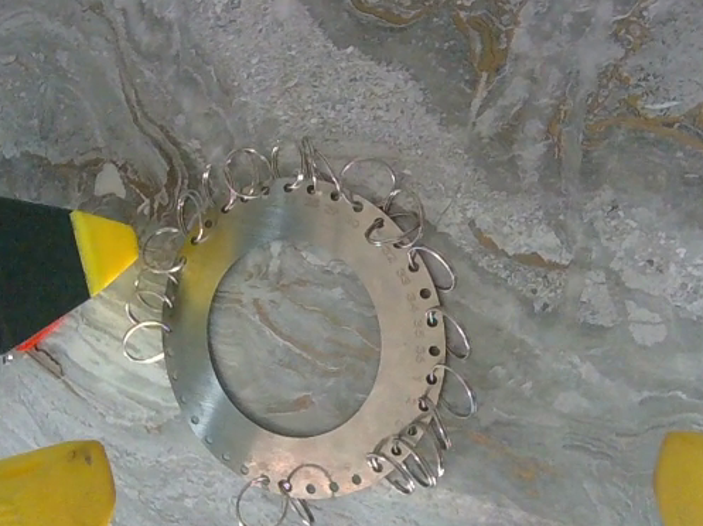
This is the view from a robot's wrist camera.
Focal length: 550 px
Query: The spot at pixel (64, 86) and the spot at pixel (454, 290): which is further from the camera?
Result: the spot at pixel (64, 86)
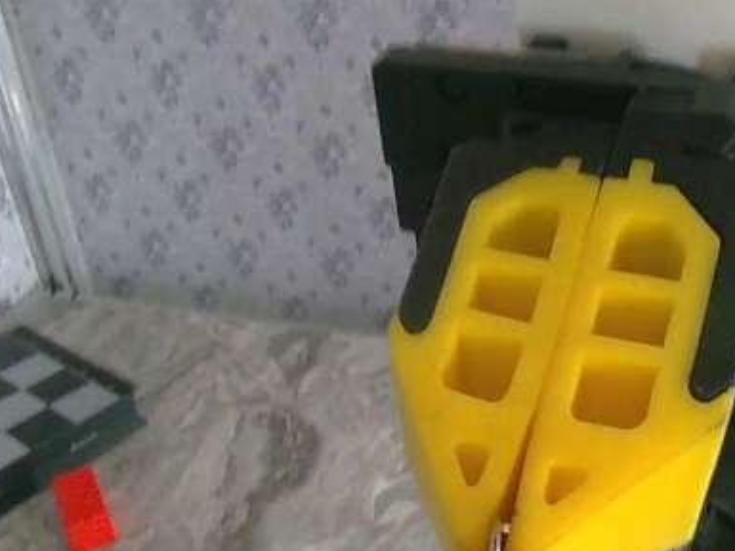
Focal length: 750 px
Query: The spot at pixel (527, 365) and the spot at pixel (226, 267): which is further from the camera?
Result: the spot at pixel (226, 267)
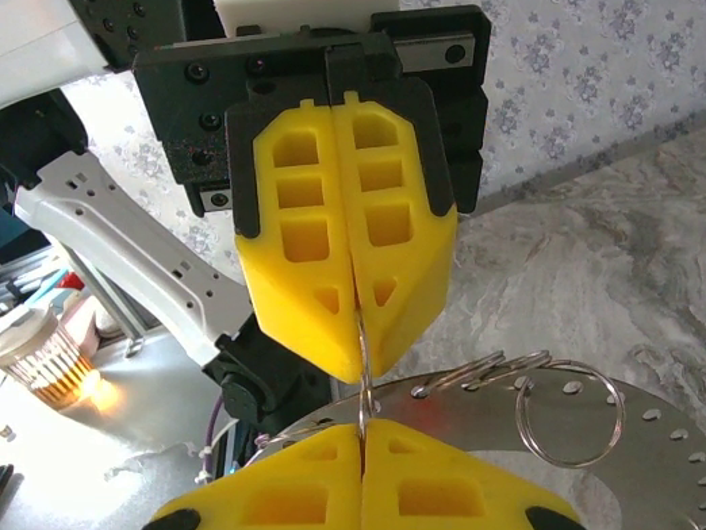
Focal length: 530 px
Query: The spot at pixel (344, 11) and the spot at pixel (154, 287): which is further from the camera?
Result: the spot at pixel (154, 287)
